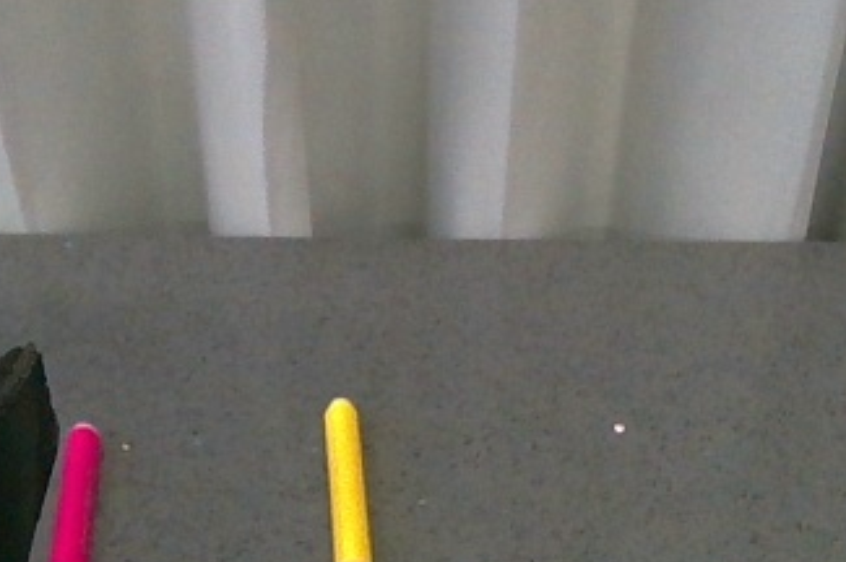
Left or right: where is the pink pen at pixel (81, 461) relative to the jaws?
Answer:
For the pink pen at pixel (81, 461), it's left.
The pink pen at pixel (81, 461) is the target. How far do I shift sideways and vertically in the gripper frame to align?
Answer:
The gripper should go 14.3 centimetres to the left and 28.9 centimetres down.
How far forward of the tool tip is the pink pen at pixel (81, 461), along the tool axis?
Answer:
26.0 centimetres ahead.
